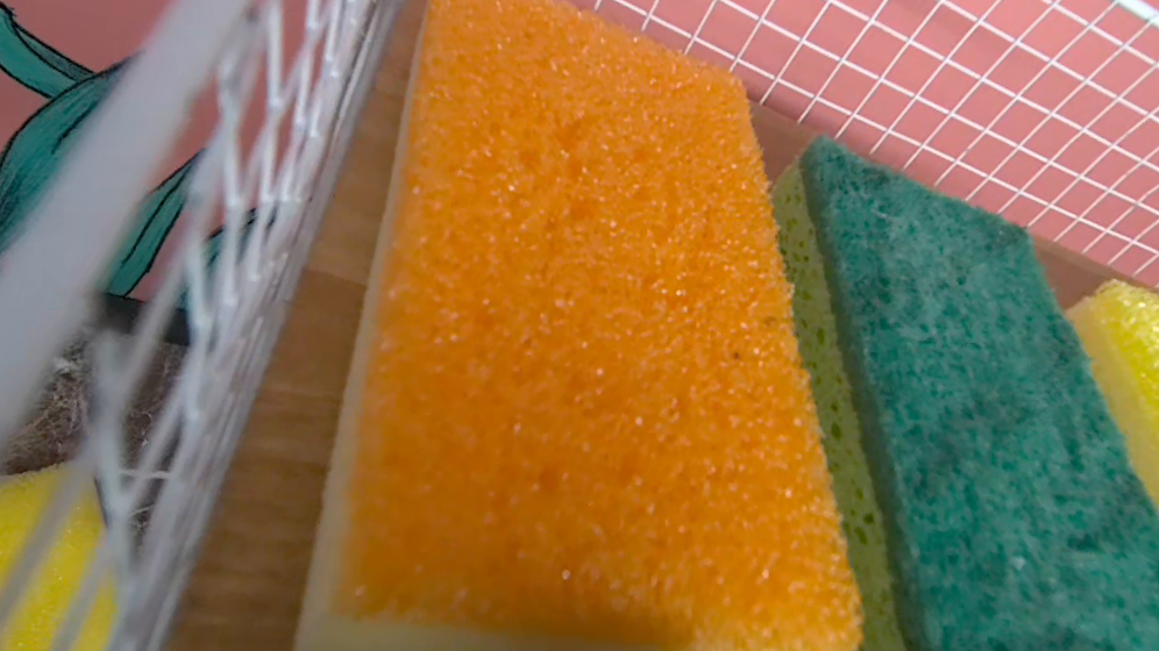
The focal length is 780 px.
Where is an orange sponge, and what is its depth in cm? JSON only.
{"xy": [575, 498], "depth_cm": 9.7}
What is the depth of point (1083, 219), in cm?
56.1
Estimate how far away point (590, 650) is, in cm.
9.2
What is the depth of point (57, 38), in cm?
40.2
